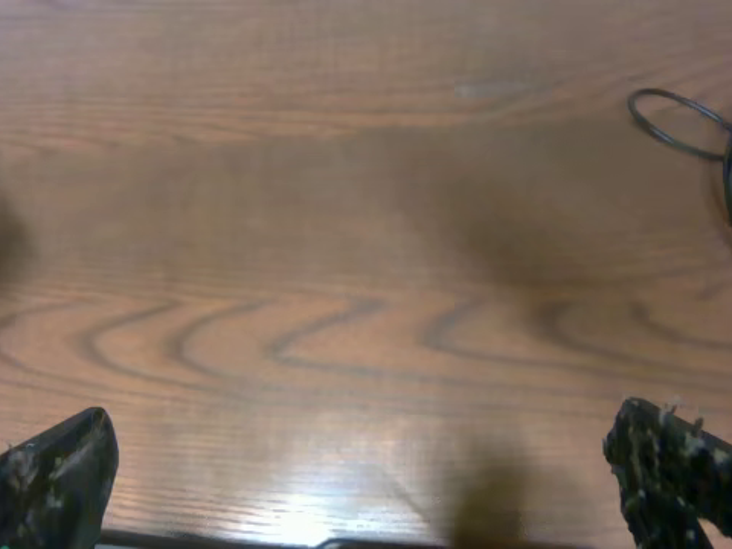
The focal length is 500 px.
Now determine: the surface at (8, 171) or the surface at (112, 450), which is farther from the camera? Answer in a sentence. The surface at (8, 171) is more distant.
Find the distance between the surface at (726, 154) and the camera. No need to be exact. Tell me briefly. Depth: 0.44 m.
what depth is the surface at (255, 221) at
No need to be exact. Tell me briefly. Roughly 0.49 m from the viewpoint.
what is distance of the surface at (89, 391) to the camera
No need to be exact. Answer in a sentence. The depth is 0.46 m.
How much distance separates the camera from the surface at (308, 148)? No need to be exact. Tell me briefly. Roughly 0.51 m from the viewpoint.
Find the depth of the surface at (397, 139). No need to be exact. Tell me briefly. 0.50 m or so.
